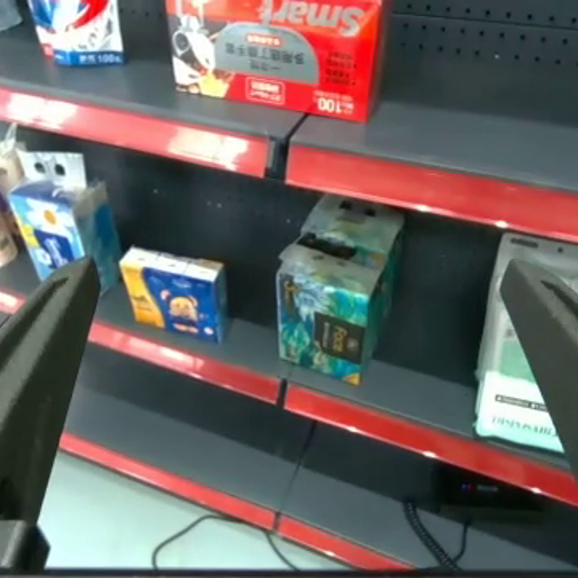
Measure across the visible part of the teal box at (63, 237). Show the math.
Physical size ~ 14.9 cm
Edges: (28, 247), (115, 224)
Apparent size = sqrt((115 - 28)**2 + (247 - 224)**2) = 90 px
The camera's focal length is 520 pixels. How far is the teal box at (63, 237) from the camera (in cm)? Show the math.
Depth = focal length * physical size / apparent size = 520 * 14.9 / 90 = 86.1 cm
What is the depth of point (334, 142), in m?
0.528
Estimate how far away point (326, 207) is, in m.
0.789
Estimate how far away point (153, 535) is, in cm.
109.5
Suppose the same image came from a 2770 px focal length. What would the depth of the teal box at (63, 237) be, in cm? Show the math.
Depth = focal length * physical size / apparent size = 2770 * 14.9 / 90 = 458.6 cm
